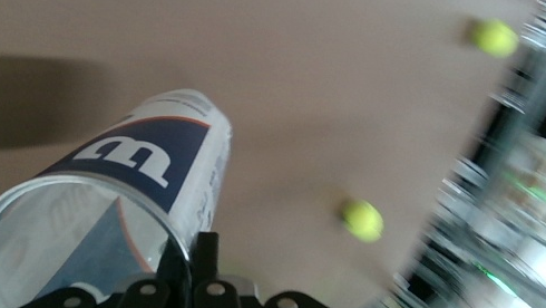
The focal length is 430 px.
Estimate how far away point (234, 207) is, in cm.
59.4
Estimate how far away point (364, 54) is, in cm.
64.4
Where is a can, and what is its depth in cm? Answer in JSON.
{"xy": [118, 211], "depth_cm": 20.6}
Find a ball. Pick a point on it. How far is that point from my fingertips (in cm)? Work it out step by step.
Where the fingertips would meet: pixel (192, 274), depth ≈ 16.4 cm
Ball: pixel (361, 217), depth ≈ 82.1 cm
Ahead = object depth - fingertip depth = 82.1 - 16.4 = 65.7 cm
Right of the fingertips ≈ 28.1 cm
Down from the fingertips ≈ 14.0 cm
Distance = √(ahead² + right² + down²) = √(65.7² + 28.1² + 14.0²) = 72.8 cm
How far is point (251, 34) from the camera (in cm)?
47.2
